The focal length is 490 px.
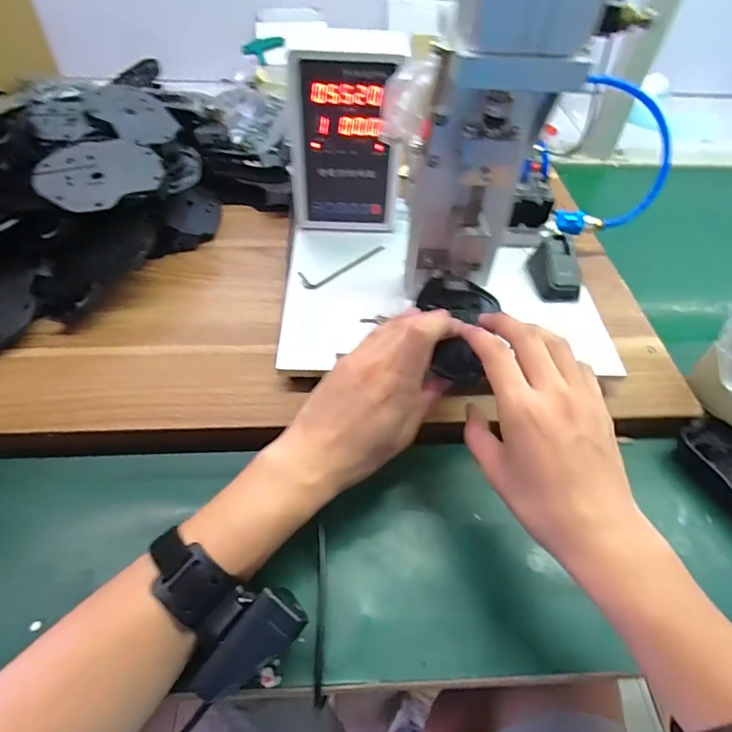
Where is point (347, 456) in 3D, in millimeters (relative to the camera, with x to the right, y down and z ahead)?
(-13, 61, 330)

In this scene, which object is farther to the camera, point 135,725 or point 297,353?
point 297,353

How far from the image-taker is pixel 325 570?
35.0 centimetres

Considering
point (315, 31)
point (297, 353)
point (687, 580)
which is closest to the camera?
point (687, 580)

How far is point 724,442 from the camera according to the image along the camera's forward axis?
16.56 inches

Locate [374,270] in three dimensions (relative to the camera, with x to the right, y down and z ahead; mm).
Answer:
(9, -100, 512)

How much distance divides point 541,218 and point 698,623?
1.286 feet

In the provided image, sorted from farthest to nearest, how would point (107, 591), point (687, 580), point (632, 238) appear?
point (632, 238) → point (107, 591) → point (687, 580)

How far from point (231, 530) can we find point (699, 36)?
4.100 feet

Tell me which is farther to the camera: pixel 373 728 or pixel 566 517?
pixel 373 728

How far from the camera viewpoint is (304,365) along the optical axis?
0.428m

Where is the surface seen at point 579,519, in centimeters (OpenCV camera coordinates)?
(12.1, 8.6, 27.6)

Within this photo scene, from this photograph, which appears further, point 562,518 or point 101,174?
point 101,174

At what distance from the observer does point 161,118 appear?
531 millimetres

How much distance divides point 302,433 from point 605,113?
73.4 centimetres

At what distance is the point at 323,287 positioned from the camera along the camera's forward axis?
0.490m

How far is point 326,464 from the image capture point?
1.078 ft

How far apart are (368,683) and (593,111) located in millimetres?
853

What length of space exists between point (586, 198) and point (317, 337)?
628mm

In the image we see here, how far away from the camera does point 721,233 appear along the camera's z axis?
1.063 m

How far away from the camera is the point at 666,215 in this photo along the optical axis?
1129 mm

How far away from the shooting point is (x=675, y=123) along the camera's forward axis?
2.968 feet

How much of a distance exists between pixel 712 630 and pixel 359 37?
3.231ft
